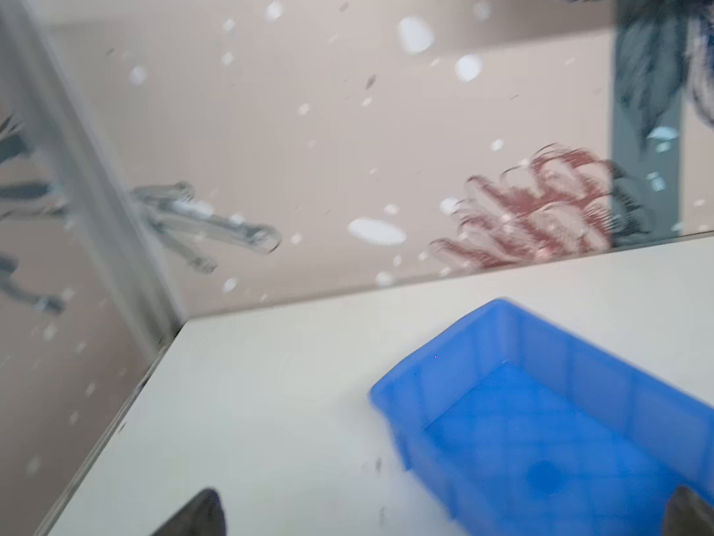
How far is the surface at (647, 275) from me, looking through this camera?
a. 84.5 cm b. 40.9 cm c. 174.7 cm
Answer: b
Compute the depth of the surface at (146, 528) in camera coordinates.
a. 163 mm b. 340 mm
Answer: b
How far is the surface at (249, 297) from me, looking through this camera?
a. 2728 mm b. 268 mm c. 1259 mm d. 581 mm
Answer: d
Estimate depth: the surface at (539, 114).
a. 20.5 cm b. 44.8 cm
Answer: b
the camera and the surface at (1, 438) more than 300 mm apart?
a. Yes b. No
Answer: a
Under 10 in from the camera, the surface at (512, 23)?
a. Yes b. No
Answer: b
